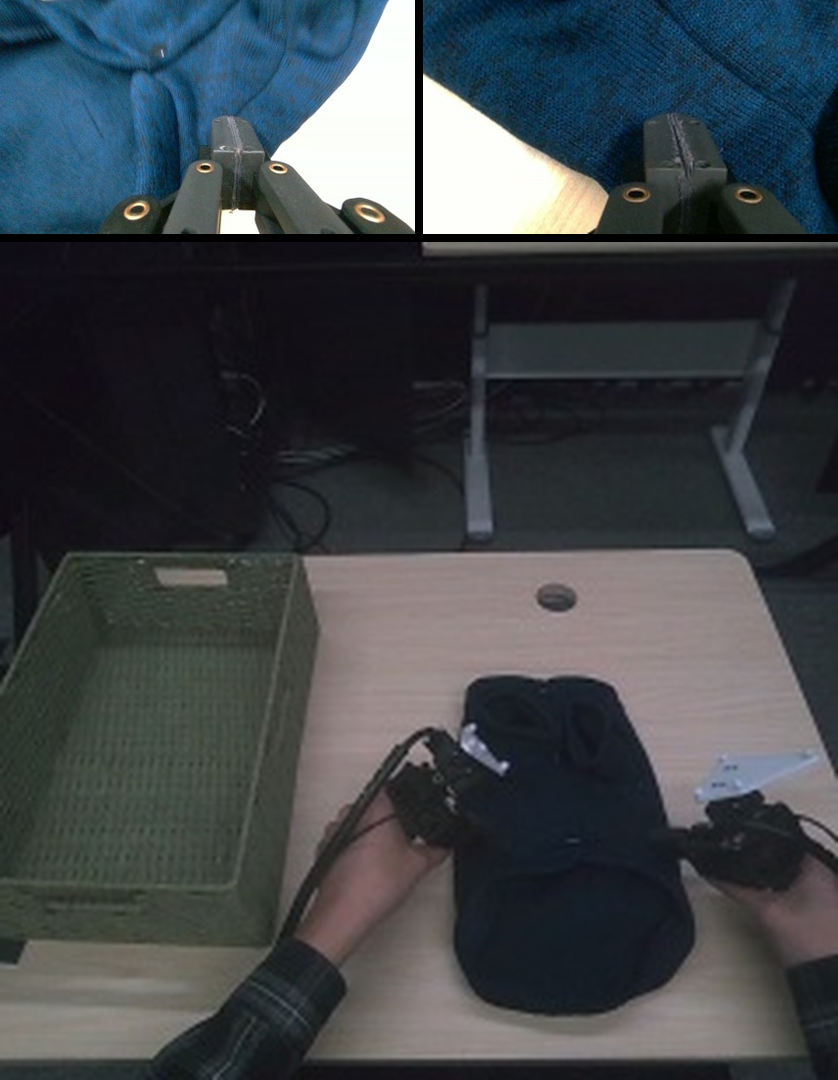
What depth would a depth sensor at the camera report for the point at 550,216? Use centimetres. 11.0 cm
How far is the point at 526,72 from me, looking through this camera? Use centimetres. 12.0 cm
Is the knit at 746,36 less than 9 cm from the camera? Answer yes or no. no
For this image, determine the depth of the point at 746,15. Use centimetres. 12.7 cm
